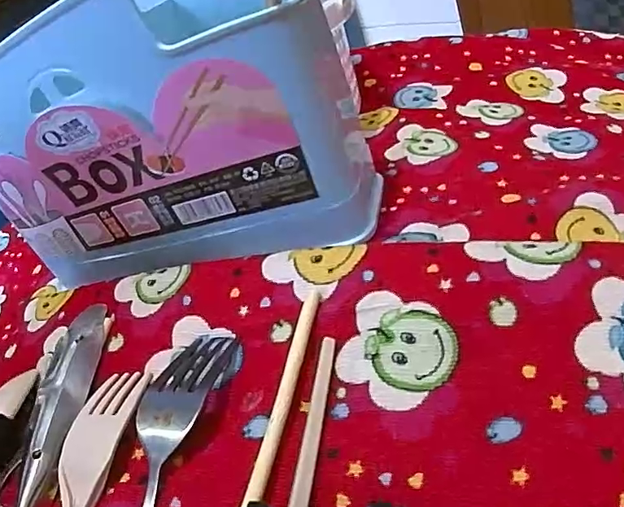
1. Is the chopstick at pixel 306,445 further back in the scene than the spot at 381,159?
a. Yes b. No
b.
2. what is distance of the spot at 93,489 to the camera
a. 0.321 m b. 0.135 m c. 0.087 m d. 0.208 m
b.
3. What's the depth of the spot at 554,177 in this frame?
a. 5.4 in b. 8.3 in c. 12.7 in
b.
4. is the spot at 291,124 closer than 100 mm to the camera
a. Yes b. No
b.
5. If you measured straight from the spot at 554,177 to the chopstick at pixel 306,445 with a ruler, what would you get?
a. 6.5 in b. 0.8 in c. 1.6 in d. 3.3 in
a.
